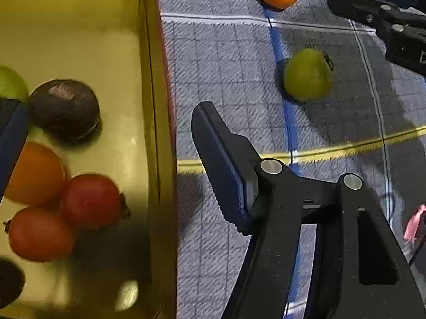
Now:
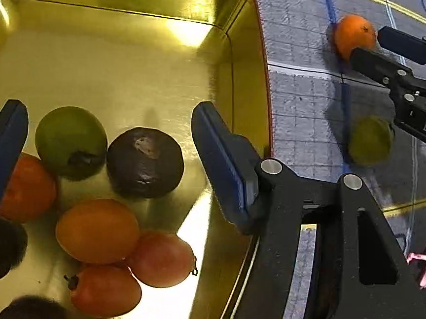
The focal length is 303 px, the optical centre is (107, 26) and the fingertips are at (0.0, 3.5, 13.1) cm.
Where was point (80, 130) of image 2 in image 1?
[1, 81]
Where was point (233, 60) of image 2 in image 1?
[147, 17]
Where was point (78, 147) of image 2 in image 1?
out of view
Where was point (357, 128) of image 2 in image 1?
[291, 66]
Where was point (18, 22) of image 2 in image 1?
out of view
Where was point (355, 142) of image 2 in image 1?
[290, 79]
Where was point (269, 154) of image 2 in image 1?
[170, 89]
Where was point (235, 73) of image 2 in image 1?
[149, 27]
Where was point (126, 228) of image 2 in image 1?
[52, 170]
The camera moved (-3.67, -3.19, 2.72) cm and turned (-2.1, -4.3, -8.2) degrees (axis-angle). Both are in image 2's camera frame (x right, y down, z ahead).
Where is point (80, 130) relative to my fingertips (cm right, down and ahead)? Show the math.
Match in image 1: (1, 81)
Lens distortion: small
Corrected for the turn = (1, 81) rotated by (2.1, 4.3, 8.2) degrees = (21, 55)
Disparity in y = 55 - 130 = -75 px
Pixels from centre = 55 - 26 = 29 px
Depth = (focal length * move down - pixels from centre * move ahead) / disparity = (303 * (-3.19) - 29 * 2.72) / (-75) = (-966.57 - 78.88) / (-75) = -1045.45 / (-75) = 13.9 cm
Right of the camera ~ -1.3 cm
Down from the camera ~ 5.0 cm
Offset = (right, down, depth) - fingertips = (-1.3, 5.0, 13.9) - (0.0, 3.5, 13.1) = (-1.3, 1.5, 0.8) cm
Is that point where the fingertips would close? maybe
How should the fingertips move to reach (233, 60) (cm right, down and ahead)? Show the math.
Match in image 1: (147, 17)
Lens distortion: too large to triangulate
Estimated depth ~ 18.5 cm
Right of the camera ~ 8.2 cm
Down from the camera ~ 2.3 cm
Offset = (right, down, depth) - fingertips = (8.2, 2.3, 18.5) - (0.0, 3.5, 13.1) = (8.2, -1.2, 5.4) cm
Is that point where the fingertips would close? no
